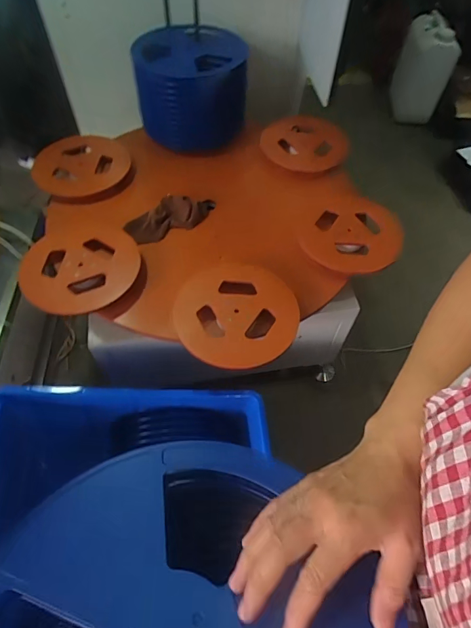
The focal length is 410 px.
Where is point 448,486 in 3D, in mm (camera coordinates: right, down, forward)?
(124, 100, 236)

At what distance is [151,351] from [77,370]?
0.501 m

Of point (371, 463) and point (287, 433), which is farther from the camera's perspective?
point (287, 433)

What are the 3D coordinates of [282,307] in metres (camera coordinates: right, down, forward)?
(0.105, -0.015, 0.904)

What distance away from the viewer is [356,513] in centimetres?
28.2

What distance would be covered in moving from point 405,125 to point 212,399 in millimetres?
1638

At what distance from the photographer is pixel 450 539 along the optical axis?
223mm

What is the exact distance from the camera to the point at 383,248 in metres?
0.989

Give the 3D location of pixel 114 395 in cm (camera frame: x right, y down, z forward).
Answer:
(-26.5, 17.9, 88.6)

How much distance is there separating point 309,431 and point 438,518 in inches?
44.05

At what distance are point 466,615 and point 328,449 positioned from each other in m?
1.171

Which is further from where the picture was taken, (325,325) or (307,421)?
(307,421)

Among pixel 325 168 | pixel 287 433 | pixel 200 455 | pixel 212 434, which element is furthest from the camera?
pixel 287 433

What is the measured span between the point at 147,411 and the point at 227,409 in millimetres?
184

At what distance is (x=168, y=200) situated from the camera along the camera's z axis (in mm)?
1061

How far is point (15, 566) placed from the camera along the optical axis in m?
0.322

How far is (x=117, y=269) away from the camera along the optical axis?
3.090ft

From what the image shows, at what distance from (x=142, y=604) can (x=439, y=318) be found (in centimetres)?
33.9

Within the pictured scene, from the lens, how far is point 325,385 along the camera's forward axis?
133.6cm

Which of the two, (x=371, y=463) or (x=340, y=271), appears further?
(x=340, y=271)

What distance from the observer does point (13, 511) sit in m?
0.774

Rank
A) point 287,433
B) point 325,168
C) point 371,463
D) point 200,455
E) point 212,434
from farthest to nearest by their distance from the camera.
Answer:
point 287,433
point 325,168
point 212,434
point 200,455
point 371,463

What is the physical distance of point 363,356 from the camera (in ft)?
4.439
